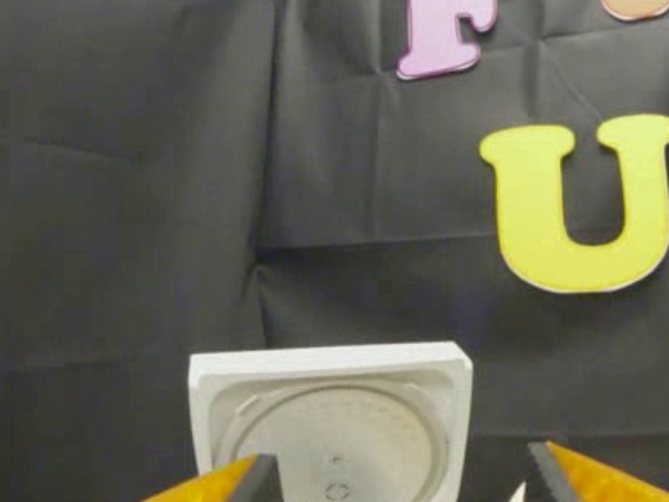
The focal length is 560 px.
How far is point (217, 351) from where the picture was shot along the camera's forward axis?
3.644 ft

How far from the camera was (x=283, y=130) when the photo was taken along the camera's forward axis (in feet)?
4.210

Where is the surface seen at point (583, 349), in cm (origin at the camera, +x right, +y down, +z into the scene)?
(41.5, 19.6, 83.7)

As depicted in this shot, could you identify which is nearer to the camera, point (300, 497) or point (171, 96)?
point (300, 497)

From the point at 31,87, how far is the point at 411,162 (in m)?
0.752

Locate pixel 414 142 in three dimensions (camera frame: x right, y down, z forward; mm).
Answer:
(161, -251, 1073)

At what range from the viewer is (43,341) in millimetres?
817

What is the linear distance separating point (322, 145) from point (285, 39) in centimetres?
41.8

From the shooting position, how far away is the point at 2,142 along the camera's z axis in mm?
782

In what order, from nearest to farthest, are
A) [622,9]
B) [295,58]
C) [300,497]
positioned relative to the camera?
[300,497] → [622,9] → [295,58]

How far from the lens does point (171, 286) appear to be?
104.4 cm

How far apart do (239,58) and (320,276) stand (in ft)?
2.126

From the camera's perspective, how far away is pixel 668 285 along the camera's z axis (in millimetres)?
769

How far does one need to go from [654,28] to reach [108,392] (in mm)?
1273

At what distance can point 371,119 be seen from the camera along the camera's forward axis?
44.96 inches

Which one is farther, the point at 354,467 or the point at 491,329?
the point at 491,329

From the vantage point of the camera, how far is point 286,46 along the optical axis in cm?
134.8

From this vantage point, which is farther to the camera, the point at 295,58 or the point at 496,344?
the point at 295,58

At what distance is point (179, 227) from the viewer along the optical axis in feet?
3.536

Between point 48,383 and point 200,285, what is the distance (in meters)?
0.400

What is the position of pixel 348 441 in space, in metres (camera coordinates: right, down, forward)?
(0.009, 0.206, 0.489)

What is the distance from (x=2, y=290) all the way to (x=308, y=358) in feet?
1.985

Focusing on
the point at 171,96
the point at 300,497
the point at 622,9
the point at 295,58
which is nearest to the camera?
the point at 300,497
